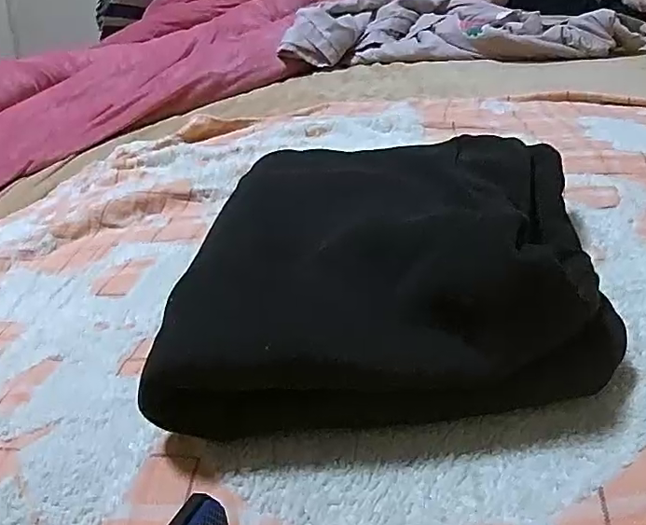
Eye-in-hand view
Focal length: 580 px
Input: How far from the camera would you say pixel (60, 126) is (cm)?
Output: ~97.3 cm
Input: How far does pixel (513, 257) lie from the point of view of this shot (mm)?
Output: ~193 mm
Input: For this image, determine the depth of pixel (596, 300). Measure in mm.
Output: ~196 mm
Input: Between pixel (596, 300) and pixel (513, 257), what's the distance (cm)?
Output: ~3.8 cm
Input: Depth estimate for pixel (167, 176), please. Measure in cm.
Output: ~60.6 cm
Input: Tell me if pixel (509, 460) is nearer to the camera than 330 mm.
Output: Yes
